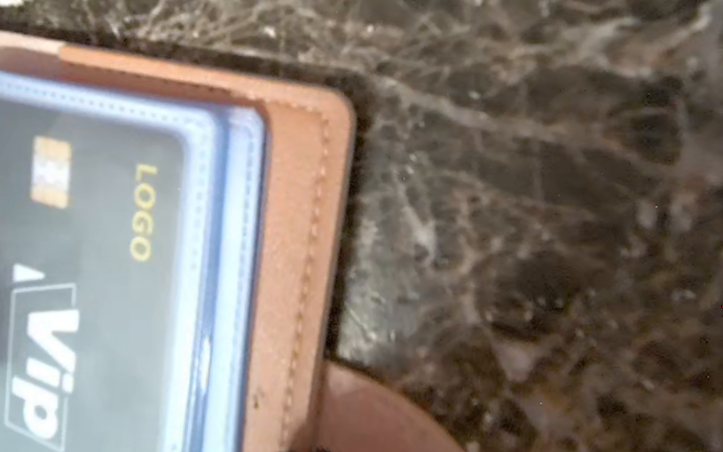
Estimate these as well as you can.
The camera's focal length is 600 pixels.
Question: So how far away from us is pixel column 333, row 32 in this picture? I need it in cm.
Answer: 9

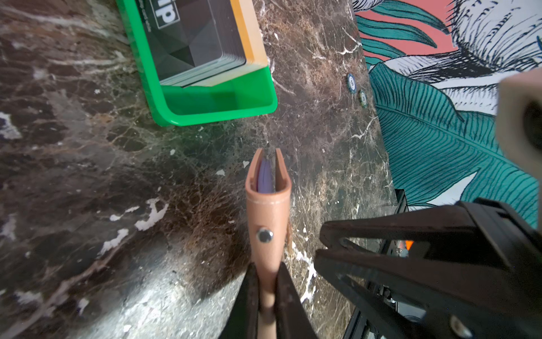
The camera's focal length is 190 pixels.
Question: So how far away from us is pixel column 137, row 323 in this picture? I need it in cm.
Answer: 11

